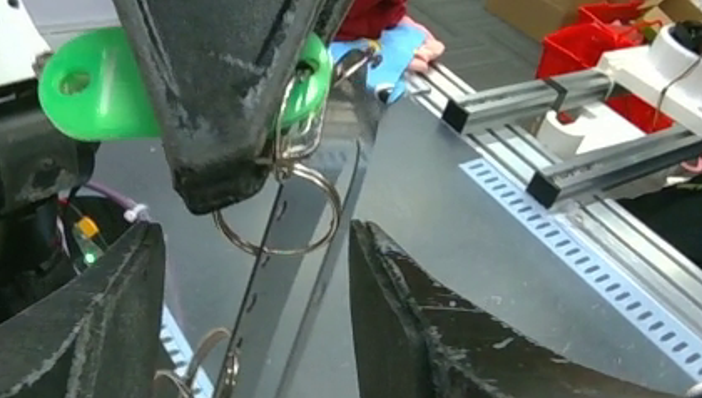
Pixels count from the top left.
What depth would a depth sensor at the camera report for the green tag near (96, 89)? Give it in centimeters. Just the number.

11.4

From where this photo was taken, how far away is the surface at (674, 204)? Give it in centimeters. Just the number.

82.4

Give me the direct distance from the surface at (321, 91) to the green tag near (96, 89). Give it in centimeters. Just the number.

3.7

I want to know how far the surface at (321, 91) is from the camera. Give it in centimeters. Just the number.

11.9

